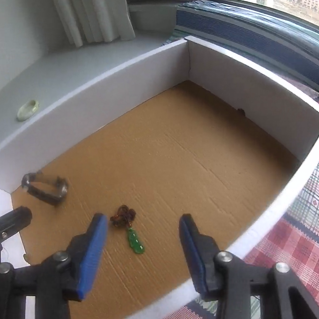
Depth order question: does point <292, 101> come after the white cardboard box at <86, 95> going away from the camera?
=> No.
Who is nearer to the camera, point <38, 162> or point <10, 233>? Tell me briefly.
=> Point <10, 233> is nearer the lens.
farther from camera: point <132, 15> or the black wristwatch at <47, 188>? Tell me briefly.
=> Point <132, 15> is further.
